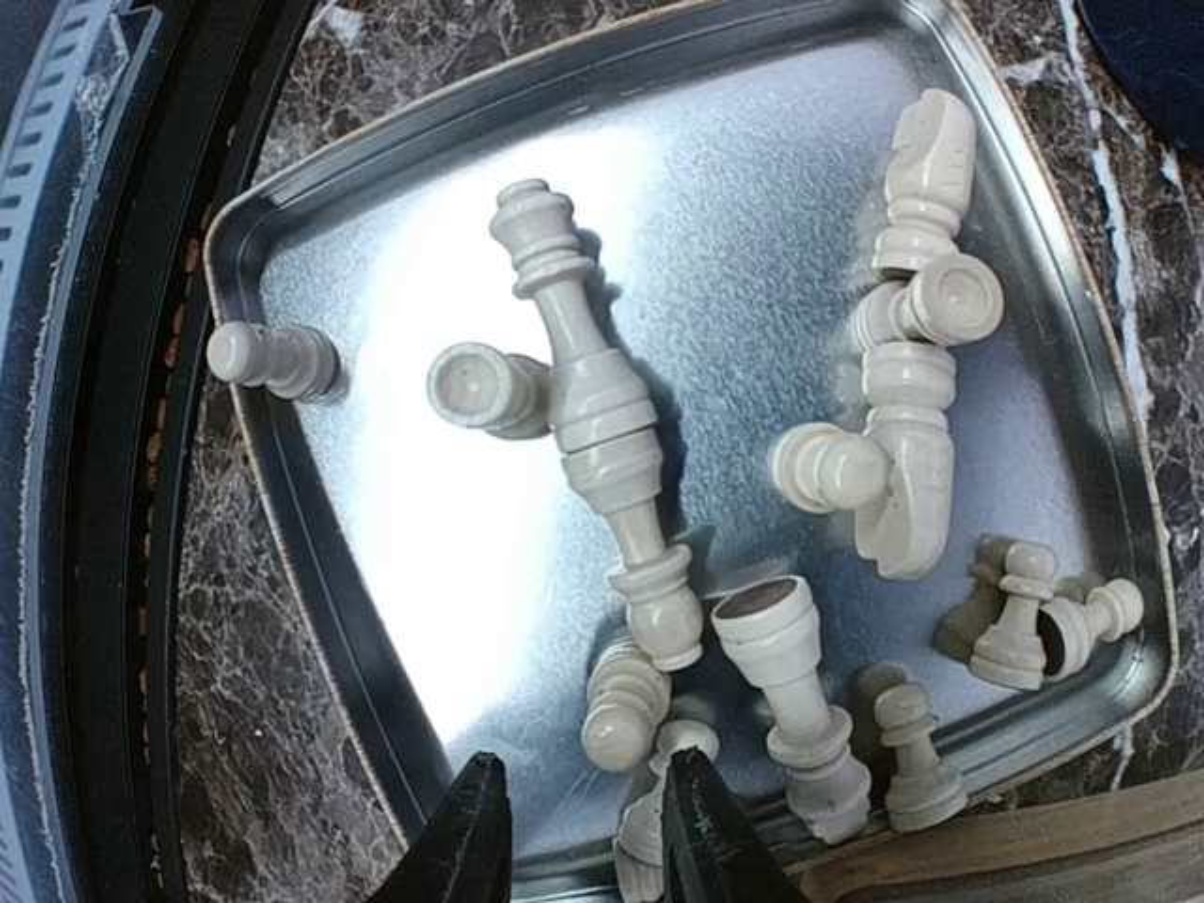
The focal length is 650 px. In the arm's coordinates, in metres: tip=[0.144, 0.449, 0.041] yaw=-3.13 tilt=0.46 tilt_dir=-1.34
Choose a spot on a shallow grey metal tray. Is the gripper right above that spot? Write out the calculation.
Shallow grey metal tray: pixel (712, 136)
Where the gripper would land: (587, 777)
Offset right in the image ~ 0.023 m
Offset up in the image ~ 0.114 m
Image right, in the arm's axes = (cos(yaw), sin(yaw)) = (cos(-3.13), sin(-3.13)) = (-1.000, -0.012)
Image up, in the arm's axes = (-sin(yaw), cos(yaw)) = (0.012, -1.000)
Move = offset right * image right + offset up * image up = 0.023 * (-1.000, -0.012) + 0.114 * (0.012, -1.000) = (-0.022, -0.114) m
Target = tip + move = (0.144, 0.449) + (-0.022, -0.114) = (0.122, 0.335) m
Length of the move = sqrt((-0.022)**2 + (-0.114)**2) = 0.116 m
Lined up (within 0.02 m)? 0.116 >= 0.02, so no
